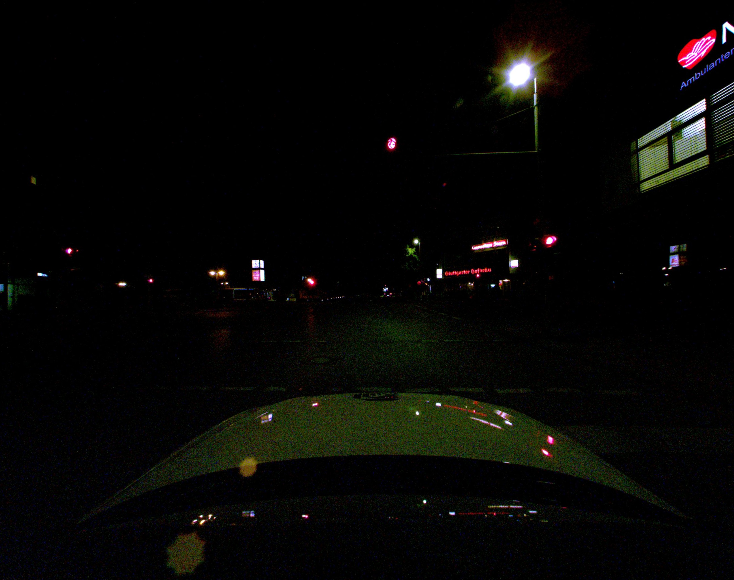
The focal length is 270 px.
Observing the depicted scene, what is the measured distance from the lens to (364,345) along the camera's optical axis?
7654 mm

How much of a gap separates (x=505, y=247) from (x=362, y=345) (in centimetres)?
3114

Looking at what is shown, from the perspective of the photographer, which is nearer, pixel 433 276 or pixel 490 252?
pixel 490 252

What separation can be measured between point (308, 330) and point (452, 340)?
17.9 ft

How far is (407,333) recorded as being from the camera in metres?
9.67

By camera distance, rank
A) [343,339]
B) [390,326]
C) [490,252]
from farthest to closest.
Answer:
1. [490,252]
2. [390,326]
3. [343,339]

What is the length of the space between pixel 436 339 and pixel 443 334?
1.10 metres

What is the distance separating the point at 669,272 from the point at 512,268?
19.7 m

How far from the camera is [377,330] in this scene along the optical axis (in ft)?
34.1

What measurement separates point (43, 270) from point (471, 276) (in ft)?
155

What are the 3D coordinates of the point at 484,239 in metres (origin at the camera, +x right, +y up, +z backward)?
(14.52, 6.26, -35.47)

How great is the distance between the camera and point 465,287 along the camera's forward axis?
4018 centimetres

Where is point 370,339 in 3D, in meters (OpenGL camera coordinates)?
(-0.04, -1.56, -8.43)

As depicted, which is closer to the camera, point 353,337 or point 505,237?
point 353,337

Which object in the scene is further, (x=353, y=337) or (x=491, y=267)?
(x=491, y=267)

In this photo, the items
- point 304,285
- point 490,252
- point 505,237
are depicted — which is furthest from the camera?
point 304,285

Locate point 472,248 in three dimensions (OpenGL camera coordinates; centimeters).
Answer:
(1332, 520, -3641)

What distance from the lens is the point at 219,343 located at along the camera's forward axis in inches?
336

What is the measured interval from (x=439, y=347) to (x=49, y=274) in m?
35.7

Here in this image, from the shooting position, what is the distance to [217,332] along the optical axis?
11.0 m

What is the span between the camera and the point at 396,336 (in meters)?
9.04

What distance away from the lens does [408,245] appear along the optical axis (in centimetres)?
3791

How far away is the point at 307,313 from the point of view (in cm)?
2093
